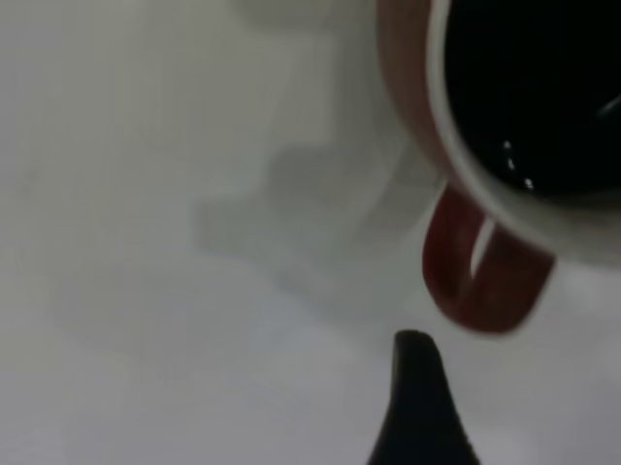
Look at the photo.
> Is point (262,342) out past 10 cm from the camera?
Yes
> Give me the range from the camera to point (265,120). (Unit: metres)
0.204 m
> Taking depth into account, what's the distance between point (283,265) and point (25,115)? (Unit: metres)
0.105 m
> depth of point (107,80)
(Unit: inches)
8.0 in
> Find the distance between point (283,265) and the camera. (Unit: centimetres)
22.4 cm
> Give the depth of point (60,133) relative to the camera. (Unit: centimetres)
21.1 cm
